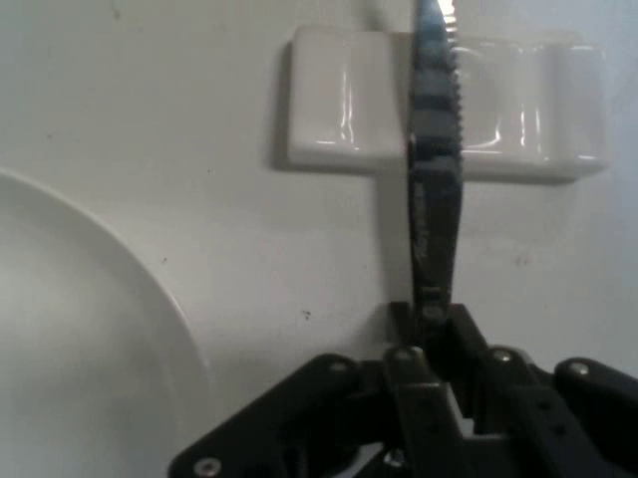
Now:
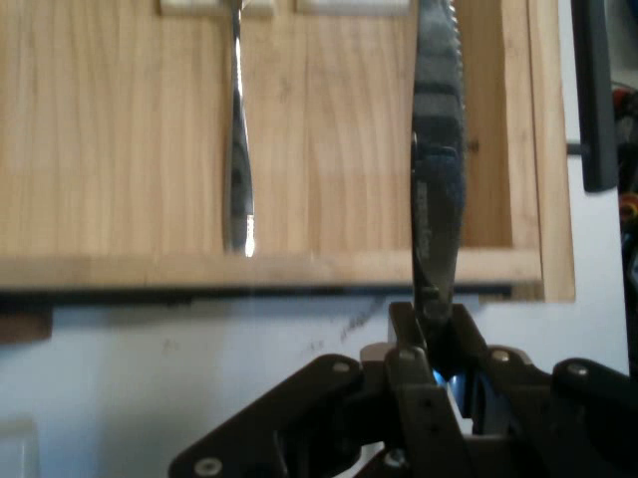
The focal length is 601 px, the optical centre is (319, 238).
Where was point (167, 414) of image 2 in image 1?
out of view
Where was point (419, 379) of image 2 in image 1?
on the gripper
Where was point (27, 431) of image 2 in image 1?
out of view
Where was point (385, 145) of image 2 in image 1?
out of view
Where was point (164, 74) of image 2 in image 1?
out of view
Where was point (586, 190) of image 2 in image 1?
out of view
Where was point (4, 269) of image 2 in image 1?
out of view
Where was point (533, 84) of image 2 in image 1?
out of view
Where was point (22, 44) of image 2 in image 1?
out of view
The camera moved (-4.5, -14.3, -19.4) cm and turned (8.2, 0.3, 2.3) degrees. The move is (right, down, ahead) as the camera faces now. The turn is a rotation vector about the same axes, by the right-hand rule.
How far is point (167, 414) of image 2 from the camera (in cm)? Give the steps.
Match in image 1: out of view, so can't triangulate
Depth by eye ≈ 39.0 cm
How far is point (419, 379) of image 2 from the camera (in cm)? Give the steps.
Match in image 1: it moves with the camera, so can't triangulate
Depth by eye ≈ 12.7 cm
